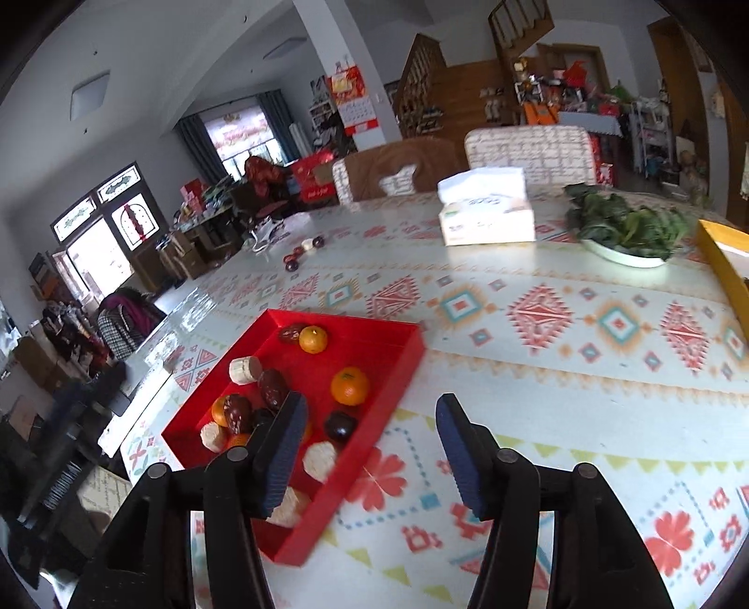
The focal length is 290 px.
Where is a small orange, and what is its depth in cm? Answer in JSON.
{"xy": [349, 385], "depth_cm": 24.3}
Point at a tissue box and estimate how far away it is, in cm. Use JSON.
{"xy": [492, 219], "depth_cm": 36.1}
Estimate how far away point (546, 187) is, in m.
0.51
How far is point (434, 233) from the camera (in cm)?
47.5
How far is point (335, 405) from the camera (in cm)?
26.5
